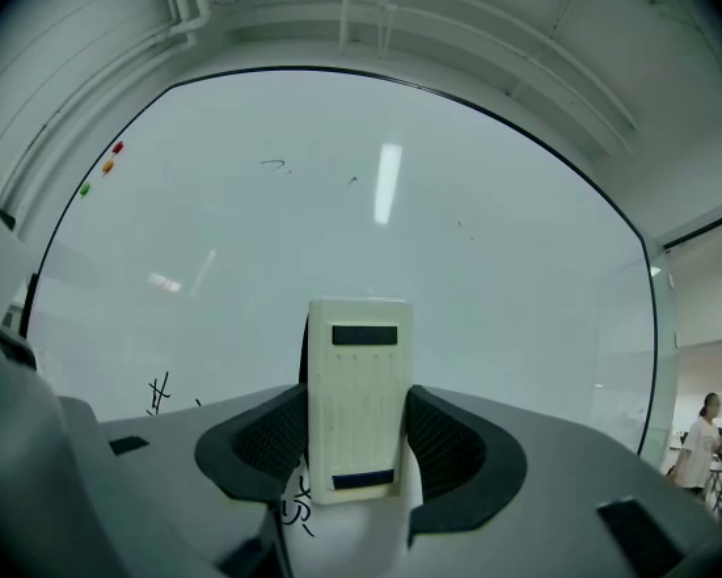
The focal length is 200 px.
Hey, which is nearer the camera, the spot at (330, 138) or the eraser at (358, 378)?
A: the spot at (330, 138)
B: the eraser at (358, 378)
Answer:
B
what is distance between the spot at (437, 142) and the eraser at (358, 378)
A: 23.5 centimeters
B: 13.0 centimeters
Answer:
A
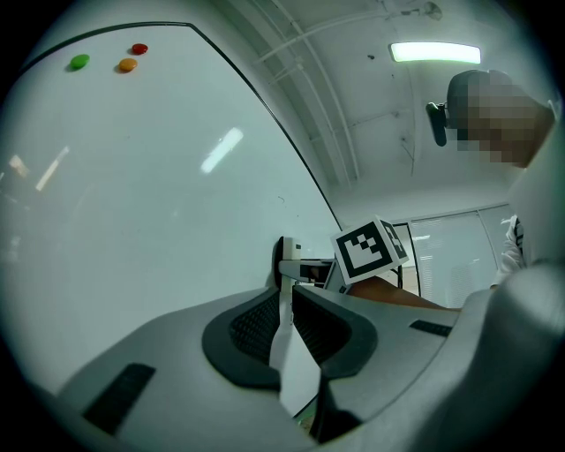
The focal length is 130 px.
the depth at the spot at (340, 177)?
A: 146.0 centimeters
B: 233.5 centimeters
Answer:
B
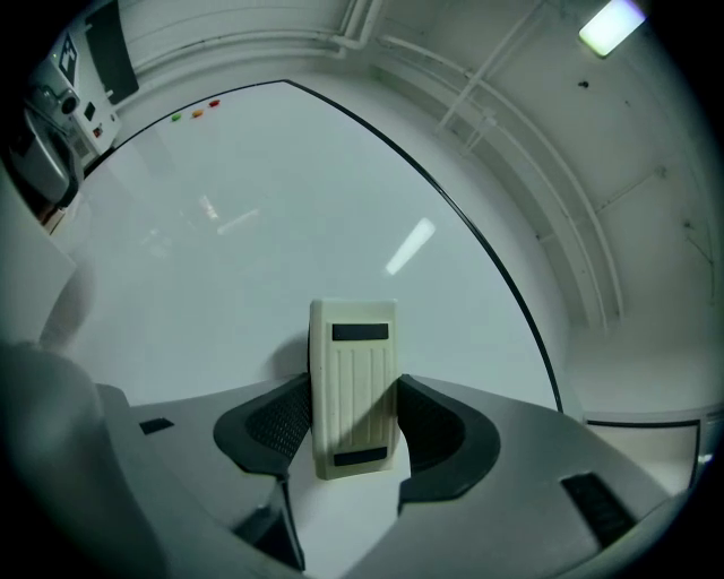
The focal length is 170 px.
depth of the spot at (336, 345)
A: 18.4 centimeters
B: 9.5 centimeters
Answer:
B
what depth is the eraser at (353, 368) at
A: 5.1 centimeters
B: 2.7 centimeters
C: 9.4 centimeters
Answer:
C
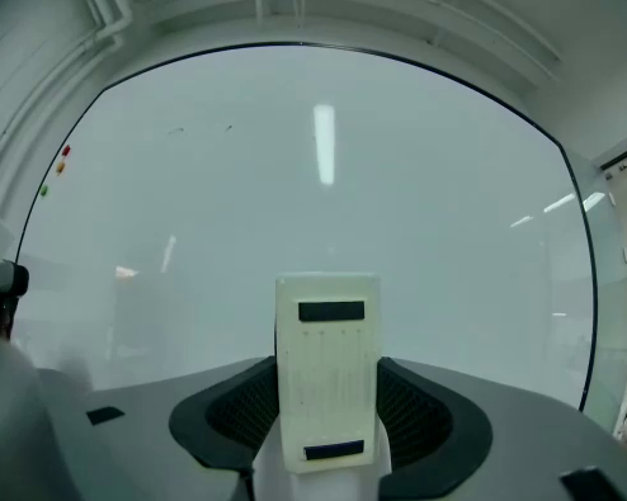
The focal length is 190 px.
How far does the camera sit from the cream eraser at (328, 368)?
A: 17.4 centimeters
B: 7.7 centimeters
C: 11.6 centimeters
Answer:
B
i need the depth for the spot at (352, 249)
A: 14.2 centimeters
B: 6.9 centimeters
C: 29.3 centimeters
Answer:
A
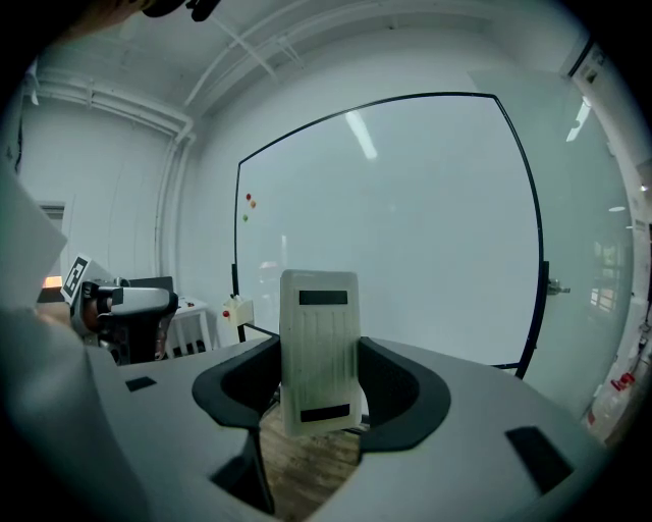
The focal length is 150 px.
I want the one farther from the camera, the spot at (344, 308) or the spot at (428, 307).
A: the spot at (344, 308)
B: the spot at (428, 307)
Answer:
B
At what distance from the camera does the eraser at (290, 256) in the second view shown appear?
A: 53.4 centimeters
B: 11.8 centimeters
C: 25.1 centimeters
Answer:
C
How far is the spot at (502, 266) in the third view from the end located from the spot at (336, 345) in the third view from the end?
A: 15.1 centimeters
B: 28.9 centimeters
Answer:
B
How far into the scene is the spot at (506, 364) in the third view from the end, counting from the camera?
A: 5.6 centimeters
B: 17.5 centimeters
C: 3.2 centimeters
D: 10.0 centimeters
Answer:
B
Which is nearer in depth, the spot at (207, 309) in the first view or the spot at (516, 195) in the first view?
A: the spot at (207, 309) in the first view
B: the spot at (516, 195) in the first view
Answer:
A
